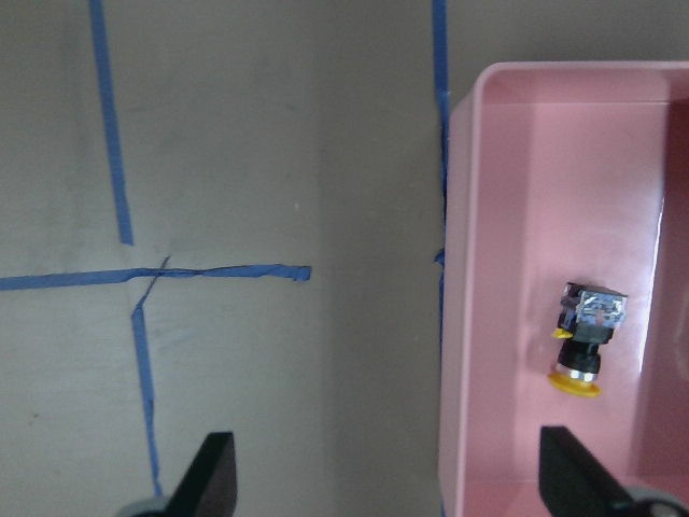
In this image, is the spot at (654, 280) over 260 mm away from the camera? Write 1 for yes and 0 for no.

1

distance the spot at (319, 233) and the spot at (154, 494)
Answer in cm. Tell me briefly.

The distance from the spot at (319, 233) to the spot at (154, 494) is 25.7 cm.

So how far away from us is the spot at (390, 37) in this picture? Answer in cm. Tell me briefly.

The camera sees the spot at (390, 37) at a depth of 35.0 cm.

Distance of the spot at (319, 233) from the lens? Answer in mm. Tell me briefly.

The z-distance from the camera to the spot at (319, 233) is 375 mm.

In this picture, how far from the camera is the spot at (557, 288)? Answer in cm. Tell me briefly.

From the viewpoint of this photo, the spot at (557, 288) is 38.2 cm away.

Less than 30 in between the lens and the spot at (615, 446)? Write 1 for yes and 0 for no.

1

